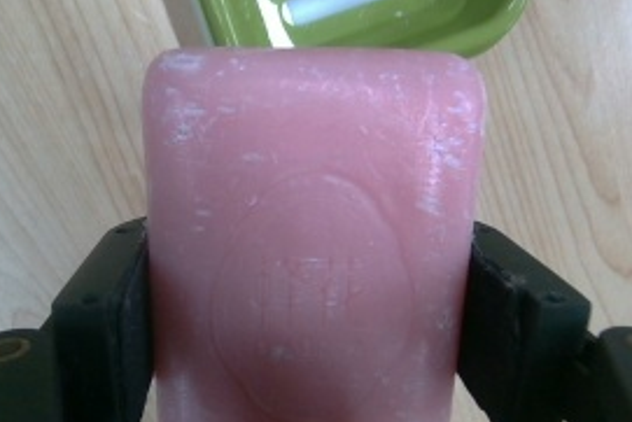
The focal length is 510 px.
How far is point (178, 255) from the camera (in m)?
0.071
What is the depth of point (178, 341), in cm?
7.5
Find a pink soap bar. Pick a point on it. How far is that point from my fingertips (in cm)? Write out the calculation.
Where the fingertips would meet: at (309, 267), depth ~ 11.2 cm
Pink soap bar: at (306, 262), depth ~ 6.8 cm
Ahead = object depth - fingertip depth = 6.8 - 11.2 = -4.4 cm
Right of the fingertips ~ -0.4 cm
Down from the fingertips ~ -0.3 cm
Distance = sqrt(ahead**2 + right**2 + down**2) = sqrt((-4.4)**2 + (-0.4)**2 + (-0.3)**2) = 4.4 cm
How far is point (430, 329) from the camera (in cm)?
7.2
